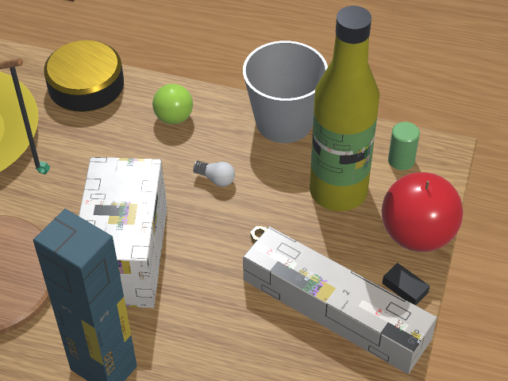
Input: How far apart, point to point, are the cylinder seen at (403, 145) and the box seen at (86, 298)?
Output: 39.9 cm
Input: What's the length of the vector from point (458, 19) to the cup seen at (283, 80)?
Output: 133.8 cm
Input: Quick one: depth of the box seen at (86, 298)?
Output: 79.1 cm
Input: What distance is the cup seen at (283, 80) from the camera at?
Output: 111.8 cm
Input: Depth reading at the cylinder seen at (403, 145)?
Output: 104.6 cm
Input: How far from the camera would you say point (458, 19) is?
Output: 235.4 cm
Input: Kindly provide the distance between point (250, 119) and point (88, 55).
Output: 19.3 cm
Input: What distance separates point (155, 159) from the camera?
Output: 98.7 cm
